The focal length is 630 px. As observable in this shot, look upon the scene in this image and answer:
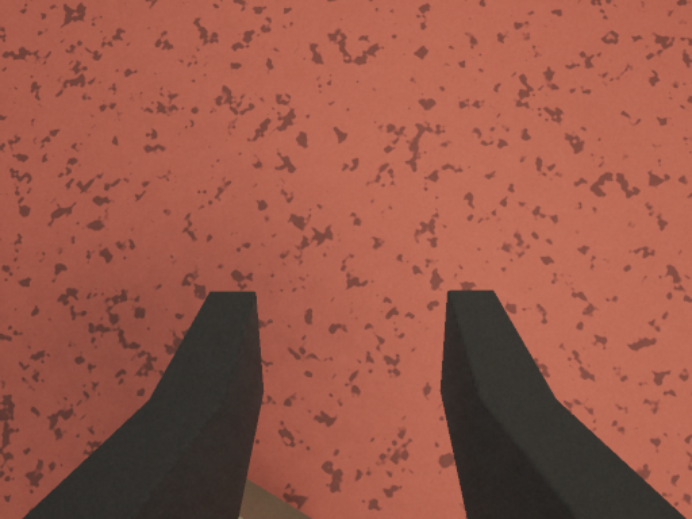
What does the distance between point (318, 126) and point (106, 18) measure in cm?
8.5

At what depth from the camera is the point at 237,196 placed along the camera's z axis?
0.663 ft

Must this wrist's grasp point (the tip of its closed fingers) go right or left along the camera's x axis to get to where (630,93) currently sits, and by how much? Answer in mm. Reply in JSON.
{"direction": "right", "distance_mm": 88}

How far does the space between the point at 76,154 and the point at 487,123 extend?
135 mm

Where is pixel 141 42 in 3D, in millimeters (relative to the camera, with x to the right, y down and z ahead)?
(-70, -74, 215)

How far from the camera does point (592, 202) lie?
0.631 feet

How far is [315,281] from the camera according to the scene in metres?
0.195

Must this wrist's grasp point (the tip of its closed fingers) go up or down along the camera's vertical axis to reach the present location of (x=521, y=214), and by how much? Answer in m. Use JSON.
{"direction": "up", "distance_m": 0.028}

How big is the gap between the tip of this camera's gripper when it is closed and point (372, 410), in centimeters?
8.3

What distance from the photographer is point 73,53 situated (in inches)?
8.52

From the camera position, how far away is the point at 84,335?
0.648 ft

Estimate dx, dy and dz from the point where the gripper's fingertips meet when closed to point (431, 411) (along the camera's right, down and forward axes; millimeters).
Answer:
(24, 30, 76)

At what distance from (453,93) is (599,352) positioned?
91 mm

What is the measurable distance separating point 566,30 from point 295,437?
0.154 metres

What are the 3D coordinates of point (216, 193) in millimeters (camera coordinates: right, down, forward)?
(-41, -21, 203)

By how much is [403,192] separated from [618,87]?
2.97 inches

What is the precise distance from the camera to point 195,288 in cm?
19.8

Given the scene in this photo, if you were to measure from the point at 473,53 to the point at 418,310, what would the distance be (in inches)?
3.37

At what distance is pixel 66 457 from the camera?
19.1 cm

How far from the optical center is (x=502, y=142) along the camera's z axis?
0.650ft

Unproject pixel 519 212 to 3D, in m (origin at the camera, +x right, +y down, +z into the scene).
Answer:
(0.053, -0.014, 0.194)

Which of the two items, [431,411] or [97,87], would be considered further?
[97,87]

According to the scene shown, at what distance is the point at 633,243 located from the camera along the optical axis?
0.620 ft
